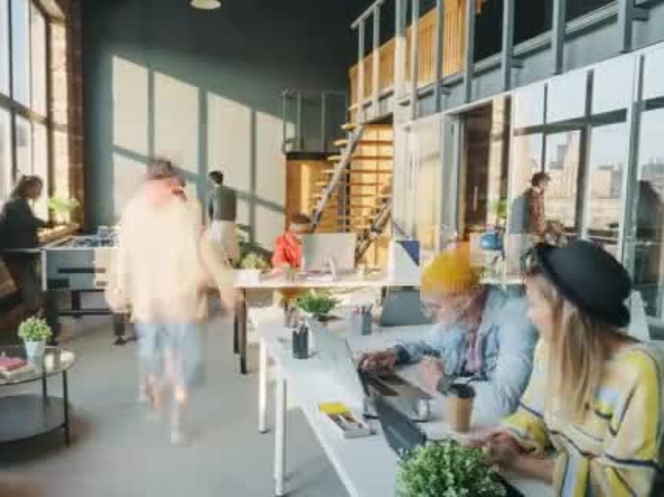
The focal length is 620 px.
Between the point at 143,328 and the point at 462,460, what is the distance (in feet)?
9.96

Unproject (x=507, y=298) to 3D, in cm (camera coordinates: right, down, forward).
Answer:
(70, 20, 248)

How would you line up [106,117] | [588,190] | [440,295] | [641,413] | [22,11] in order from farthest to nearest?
1. [106,117]
2. [22,11]
3. [588,190]
4. [440,295]
5. [641,413]

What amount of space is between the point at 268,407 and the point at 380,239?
4.74 metres

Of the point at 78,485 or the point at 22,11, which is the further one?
the point at 22,11

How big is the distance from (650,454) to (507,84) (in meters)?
4.14

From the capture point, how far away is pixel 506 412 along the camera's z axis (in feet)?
6.93

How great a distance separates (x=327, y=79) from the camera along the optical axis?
1093 centimetres

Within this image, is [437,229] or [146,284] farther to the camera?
[437,229]

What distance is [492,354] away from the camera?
251cm

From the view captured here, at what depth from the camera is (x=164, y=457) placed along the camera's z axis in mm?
3527

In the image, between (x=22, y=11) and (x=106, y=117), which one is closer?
(x=22, y=11)

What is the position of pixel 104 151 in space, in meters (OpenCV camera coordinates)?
(-3.73, -1.60, 10.33)

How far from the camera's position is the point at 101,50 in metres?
10.2

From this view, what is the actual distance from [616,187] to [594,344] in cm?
476

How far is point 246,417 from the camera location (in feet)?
13.6

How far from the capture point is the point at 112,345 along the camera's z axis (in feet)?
19.6

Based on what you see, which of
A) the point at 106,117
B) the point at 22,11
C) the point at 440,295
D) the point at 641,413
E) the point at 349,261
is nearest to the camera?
the point at 641,413

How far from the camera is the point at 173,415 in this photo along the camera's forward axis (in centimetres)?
410

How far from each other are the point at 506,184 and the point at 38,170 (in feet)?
21.8

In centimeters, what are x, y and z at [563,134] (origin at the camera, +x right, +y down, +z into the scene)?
(286, -141, 764)

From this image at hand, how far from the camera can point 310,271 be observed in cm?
533

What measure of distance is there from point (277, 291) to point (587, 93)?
398cm
